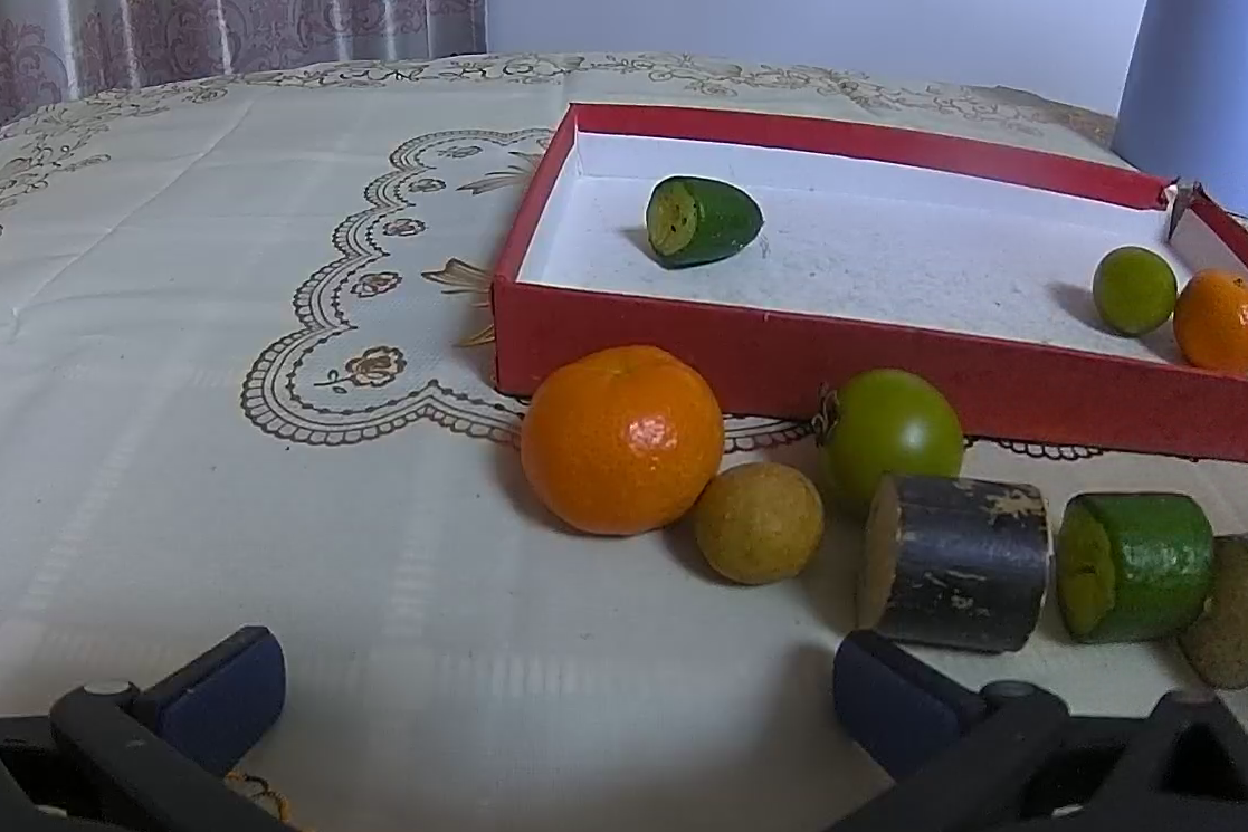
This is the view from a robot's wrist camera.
If the robot picked up the green round fruit located at (1133, 281), it would carry it to the small orange located at (625, 428) by moving it to the left in the frame.
Carrying the small orange located at (625, 428) to the blue kettle means a horizontal move to the right in the frame.
the green round fruit located at (1133, 281) is the destination; in depth from the camera, the blue kettle goes closer
toward the blue kettle, the camera-relative depth direction for the small orange located at (625, 428): farther
In image terms, the vertical direction the green round fruit located at (1133, 281) must move to reach the small orange located at (625, 428) is down.
The answer for where the blue kettle is vertically in the image relative to the green round fruit located at (1133, 281) is up.
